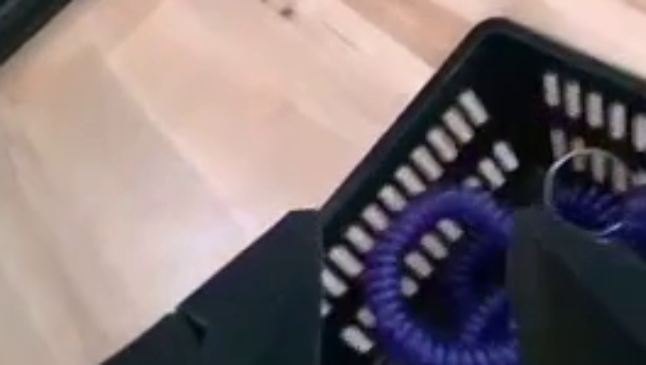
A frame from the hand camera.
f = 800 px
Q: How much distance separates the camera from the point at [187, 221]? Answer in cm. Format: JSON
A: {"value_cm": 29.7}
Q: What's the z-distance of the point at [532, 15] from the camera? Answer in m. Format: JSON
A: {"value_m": 0.272}
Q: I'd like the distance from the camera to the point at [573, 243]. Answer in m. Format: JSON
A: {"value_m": 0.092}
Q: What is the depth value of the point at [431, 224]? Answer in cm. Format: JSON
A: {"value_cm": 21.7}
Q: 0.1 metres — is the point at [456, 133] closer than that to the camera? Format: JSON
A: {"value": false}
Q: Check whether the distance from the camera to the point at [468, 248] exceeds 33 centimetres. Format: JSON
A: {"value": false}
